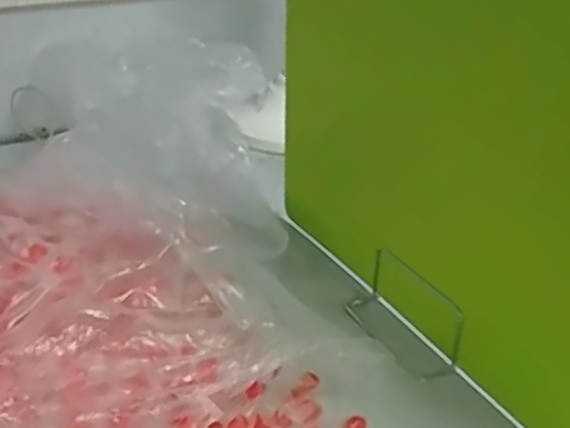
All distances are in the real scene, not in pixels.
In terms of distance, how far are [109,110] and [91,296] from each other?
400mm

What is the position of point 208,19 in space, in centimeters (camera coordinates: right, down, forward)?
(-14.3, -36.1, 131.4)

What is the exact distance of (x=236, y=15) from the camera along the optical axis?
1.330 metres

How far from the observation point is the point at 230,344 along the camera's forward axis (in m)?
0.713

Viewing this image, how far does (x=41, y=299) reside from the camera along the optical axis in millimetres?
735

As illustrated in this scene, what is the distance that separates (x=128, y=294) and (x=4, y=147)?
62.8 centimetres

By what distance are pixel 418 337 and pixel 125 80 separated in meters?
0.541

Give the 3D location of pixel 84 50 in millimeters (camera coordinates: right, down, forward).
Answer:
(-357, -289, 1252)

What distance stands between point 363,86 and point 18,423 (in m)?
0.504

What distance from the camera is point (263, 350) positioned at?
2.240ft

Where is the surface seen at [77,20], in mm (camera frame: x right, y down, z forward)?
(-362, -336, 1225)

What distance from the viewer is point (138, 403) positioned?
0.637 meters

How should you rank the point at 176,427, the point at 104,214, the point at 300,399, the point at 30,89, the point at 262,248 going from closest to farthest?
the point at 176,427, the point at 300,399, the point at 104,214, the point at 262,248, the point at 30,89

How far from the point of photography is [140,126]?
43.91 inches

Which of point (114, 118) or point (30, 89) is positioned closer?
point (114, 118)

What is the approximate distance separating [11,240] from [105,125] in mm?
329

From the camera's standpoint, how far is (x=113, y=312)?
2.354 feet

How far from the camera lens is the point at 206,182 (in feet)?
3.561

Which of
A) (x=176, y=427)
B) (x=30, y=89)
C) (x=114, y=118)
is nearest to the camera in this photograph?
(x=176, y=427)

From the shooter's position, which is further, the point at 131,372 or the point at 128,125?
the point at 128,125

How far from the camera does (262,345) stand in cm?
68.9

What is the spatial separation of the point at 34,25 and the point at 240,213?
1.560ft

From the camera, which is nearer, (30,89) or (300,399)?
(300,399)
